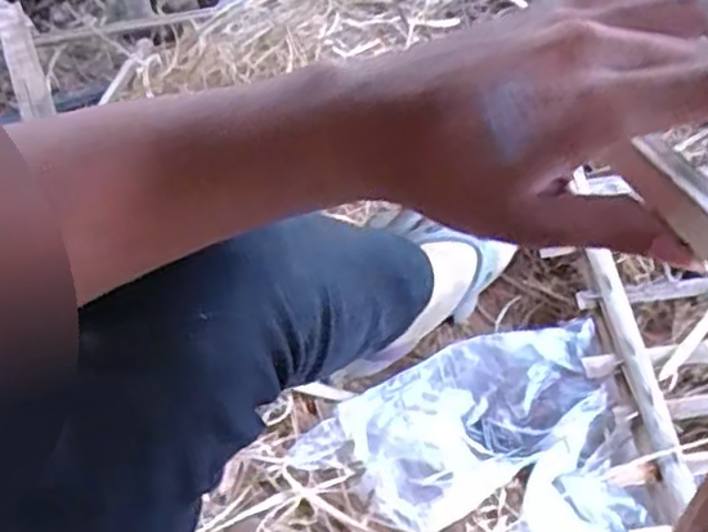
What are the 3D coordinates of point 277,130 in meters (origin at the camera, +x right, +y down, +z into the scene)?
(-0.029, -0.050, 0.292)

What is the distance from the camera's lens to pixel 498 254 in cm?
82.0

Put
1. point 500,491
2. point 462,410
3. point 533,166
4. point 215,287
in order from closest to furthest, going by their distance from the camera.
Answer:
point 533,166 < point 215,287 < point 500,491 < point 462,410

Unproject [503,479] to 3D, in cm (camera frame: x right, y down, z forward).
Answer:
(14.2, 20.2, 73.7)

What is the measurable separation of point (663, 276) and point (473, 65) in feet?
2.101

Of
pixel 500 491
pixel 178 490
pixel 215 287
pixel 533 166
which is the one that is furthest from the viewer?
pixel 500 491

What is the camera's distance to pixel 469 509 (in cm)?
71.1

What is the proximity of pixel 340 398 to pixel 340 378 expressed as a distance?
28 mm

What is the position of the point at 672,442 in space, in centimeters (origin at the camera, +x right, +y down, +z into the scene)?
(30.1, 16.6, 73.7)

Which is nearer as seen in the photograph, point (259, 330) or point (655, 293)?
point (259, 330)

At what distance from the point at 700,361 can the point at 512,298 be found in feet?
0.656

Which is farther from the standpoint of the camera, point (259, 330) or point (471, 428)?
point (471, 428)

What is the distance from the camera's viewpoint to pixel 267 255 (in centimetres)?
36.5

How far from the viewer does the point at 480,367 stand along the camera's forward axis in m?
0.800

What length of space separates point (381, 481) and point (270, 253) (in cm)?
39.6

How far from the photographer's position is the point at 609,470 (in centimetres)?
73.2

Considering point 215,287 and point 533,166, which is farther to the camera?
point 215,287

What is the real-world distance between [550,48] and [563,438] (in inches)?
22.12

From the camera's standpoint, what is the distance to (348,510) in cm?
70.5

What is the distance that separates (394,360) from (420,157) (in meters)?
0.535

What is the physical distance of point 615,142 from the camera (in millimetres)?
258

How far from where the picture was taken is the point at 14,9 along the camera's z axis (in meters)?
0.986

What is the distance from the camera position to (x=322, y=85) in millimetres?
287
